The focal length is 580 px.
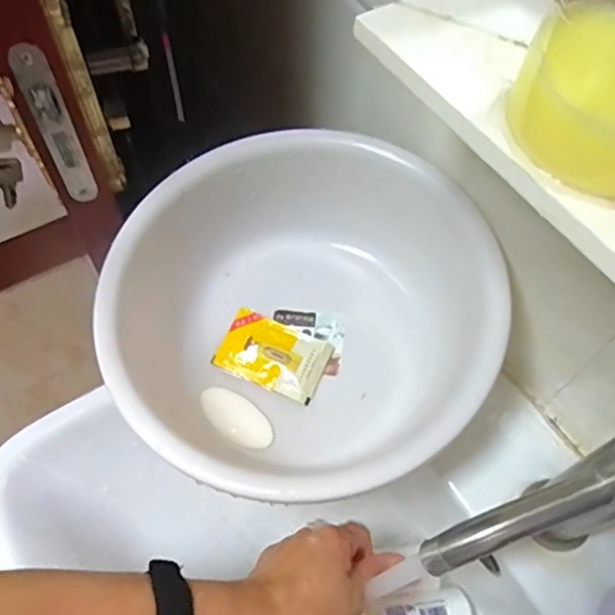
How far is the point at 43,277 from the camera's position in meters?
1.50

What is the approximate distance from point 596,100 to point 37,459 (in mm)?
489

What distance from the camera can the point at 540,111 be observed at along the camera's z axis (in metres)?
0.24

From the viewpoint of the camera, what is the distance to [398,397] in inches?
20.07

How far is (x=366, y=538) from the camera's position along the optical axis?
1.503 ft

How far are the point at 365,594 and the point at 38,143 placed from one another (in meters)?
0.40

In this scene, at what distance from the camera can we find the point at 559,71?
22.4 cm

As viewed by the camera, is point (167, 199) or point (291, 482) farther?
point (167, 199)

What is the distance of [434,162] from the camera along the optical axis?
48.7cm

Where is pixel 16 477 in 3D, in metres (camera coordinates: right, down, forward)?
(-0.248, 0.145, 0.490)

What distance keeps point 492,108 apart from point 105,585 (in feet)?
1.05

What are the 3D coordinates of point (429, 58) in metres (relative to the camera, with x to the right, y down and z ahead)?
(0.059, -0.121, 0.280)

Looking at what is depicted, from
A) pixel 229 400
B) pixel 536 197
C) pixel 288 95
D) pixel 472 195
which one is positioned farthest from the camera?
pixel 288 95

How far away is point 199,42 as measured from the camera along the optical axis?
1.27m

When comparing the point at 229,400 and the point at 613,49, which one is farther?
the point at 229,400

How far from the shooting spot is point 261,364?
0.53m

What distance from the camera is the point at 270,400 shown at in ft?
1.72

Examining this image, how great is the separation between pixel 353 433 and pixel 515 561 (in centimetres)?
16.1

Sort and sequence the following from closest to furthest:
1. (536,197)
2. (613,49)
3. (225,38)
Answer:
1. (613,49)
2. (536,197)
3. (225,38)

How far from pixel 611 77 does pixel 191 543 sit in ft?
1.69

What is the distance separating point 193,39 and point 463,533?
3.938 feet

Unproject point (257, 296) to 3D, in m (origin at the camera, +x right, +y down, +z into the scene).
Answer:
(-0.050, -0.011, 0.580)

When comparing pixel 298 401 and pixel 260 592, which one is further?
pixel 298 401
